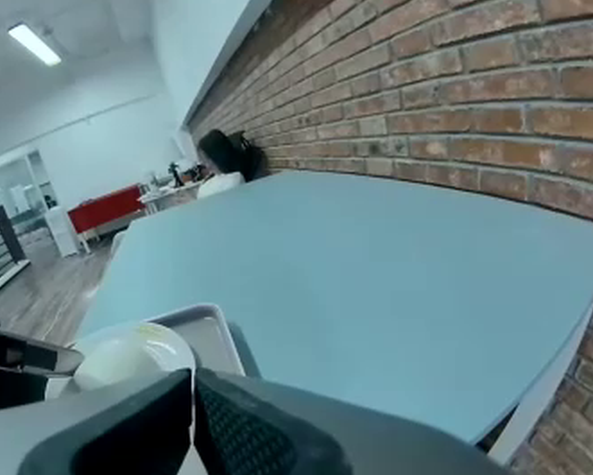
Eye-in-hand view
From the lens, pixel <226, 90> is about 1.76 meters away.
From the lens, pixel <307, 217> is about 0.65 meters away.
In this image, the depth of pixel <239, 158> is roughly 1.52 meters.
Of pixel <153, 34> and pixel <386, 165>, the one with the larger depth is pixel <153, 34>.
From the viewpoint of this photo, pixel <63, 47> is 2.34 meters away.
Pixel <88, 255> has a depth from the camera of 3.14 meters.
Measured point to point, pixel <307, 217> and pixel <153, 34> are 4.07 meters apart.
